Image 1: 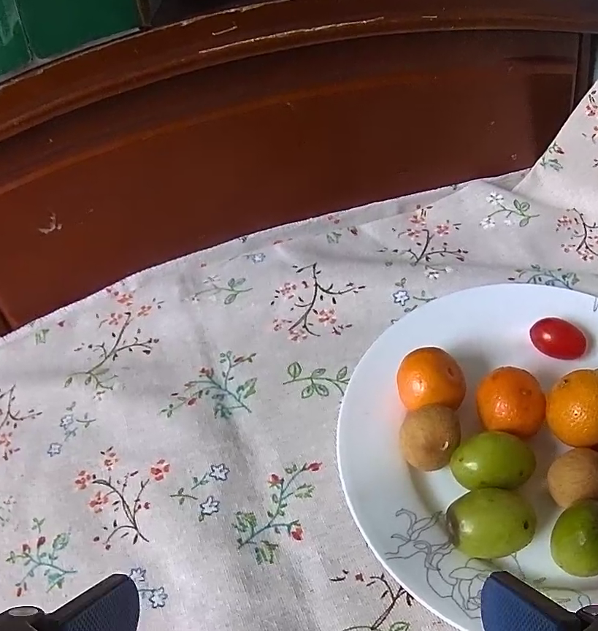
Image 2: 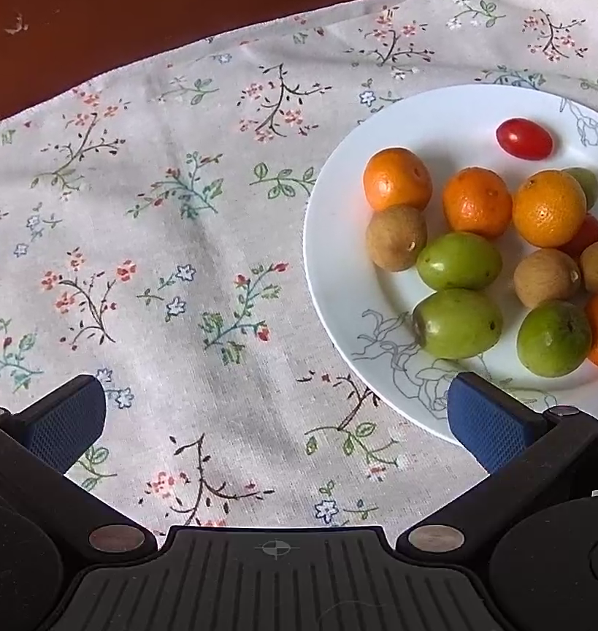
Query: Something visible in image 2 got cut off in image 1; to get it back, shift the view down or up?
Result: Down.
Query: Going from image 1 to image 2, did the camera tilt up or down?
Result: Down.
